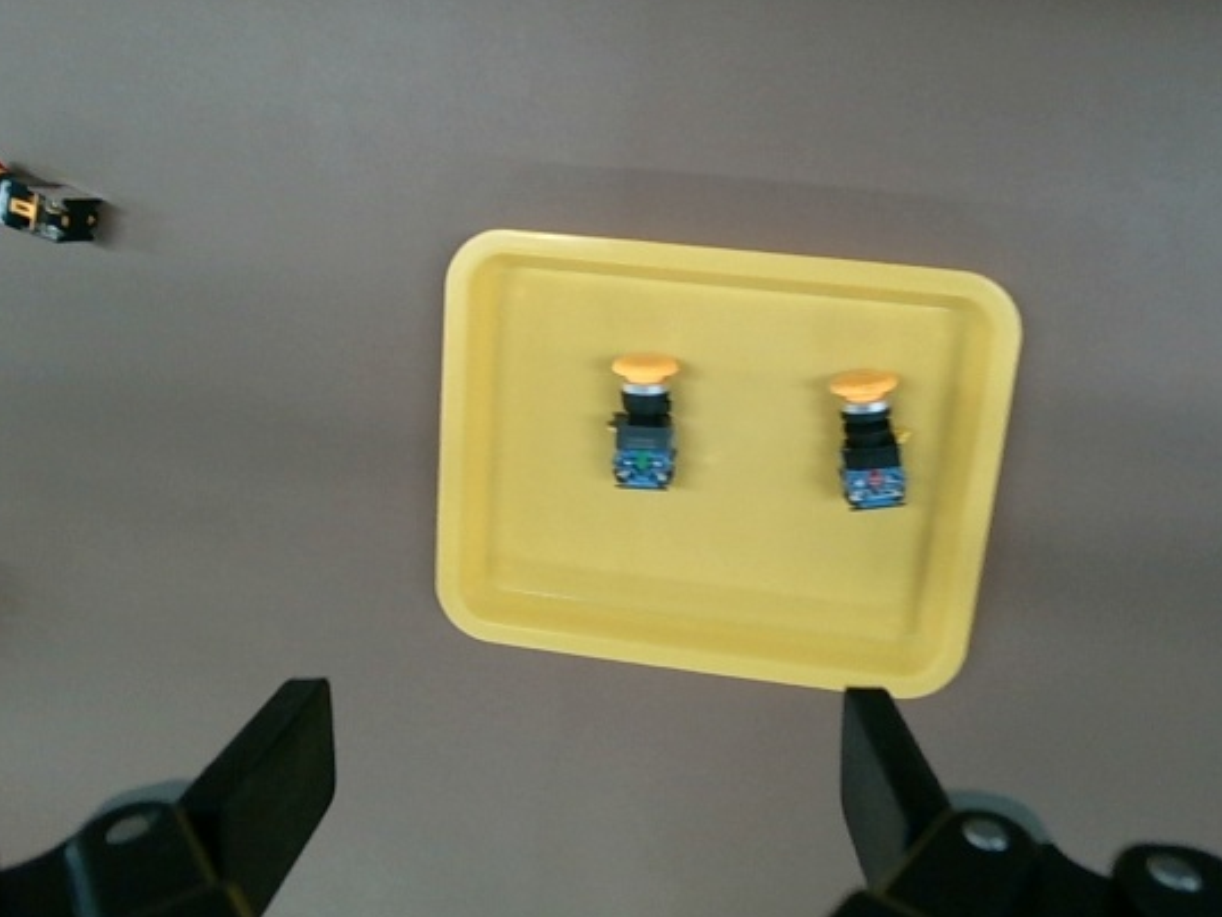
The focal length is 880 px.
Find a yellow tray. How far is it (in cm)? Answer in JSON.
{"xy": [742, 572], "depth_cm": 57.2}
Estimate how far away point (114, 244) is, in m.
0.583
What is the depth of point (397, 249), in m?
0.559
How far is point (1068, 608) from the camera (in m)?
0.549
